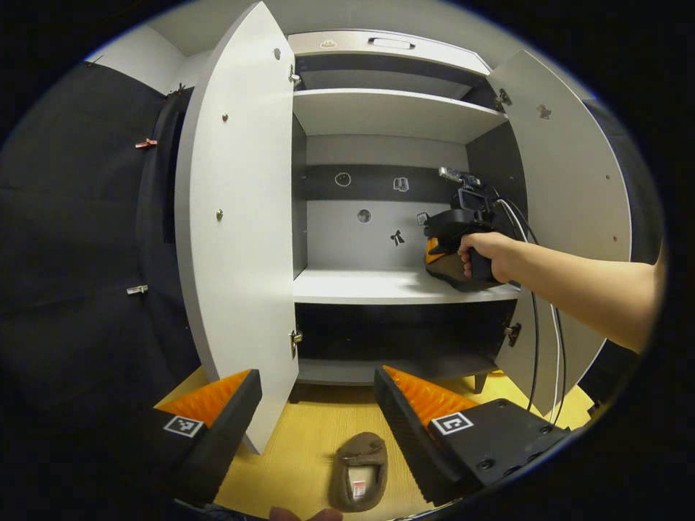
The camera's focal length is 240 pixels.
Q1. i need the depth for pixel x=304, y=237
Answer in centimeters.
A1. 57.7 centimeters

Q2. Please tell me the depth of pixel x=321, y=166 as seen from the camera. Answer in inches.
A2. 23.7 inches

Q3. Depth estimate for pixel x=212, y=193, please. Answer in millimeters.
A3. 142 millimeters

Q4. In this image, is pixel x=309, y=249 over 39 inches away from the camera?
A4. no

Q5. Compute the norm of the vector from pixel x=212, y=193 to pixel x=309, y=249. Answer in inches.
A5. 19.7 inches

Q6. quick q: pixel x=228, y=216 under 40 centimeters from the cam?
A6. yes

